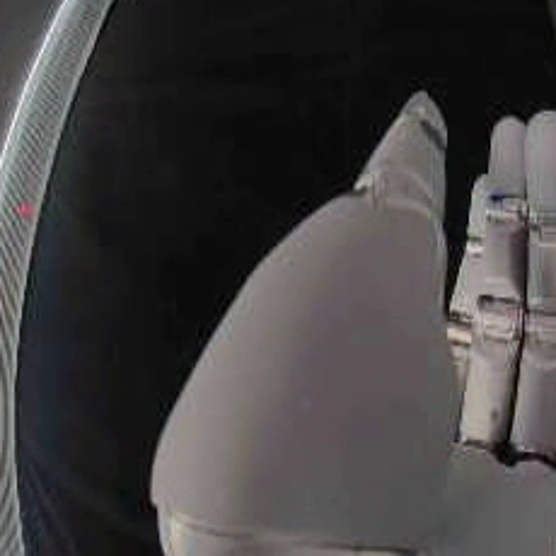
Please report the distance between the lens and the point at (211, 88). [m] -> 0.901 m
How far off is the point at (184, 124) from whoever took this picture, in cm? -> 90.4 cm
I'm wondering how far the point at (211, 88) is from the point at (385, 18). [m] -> 0.507 m
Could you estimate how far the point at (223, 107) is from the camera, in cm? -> 85.8 cm
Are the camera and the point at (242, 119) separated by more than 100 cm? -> no
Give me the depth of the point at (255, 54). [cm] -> 86.3 cm
